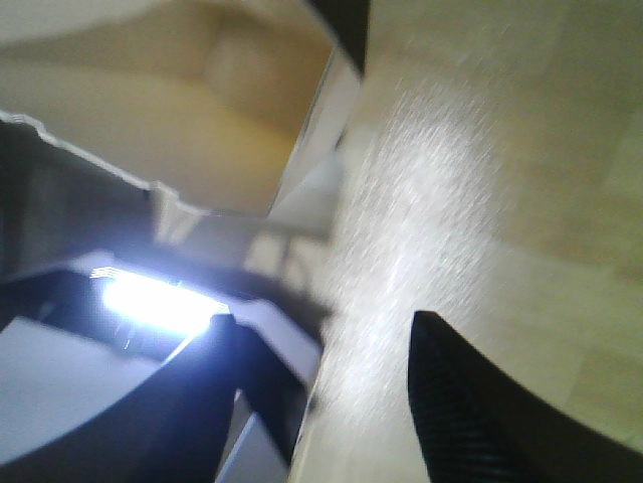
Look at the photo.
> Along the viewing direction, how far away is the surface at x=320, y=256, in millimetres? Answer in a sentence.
In camera coordinates, the surface at x=320, y=256 has a depth of 828 millimetres.
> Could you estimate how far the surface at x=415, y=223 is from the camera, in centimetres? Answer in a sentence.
Looking through the camera, the surface at x=415, y=223 is about 79.3 centimetres away.
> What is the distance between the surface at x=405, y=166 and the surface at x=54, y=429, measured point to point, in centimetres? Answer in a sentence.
Going straight from the surface at x=405, y=166 to the surface at x=54, y=429 covers 56.5 centimetres.
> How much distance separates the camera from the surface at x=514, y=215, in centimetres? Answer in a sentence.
The distance from the camera to the surface at x=514, y=215 is 78.2 centimetres.
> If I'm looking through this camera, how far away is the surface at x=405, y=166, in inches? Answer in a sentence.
Relative to the camera, the surface at x=405, y=166 sits at a depth of 30.7 inches.
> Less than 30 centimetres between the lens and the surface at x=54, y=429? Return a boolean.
False
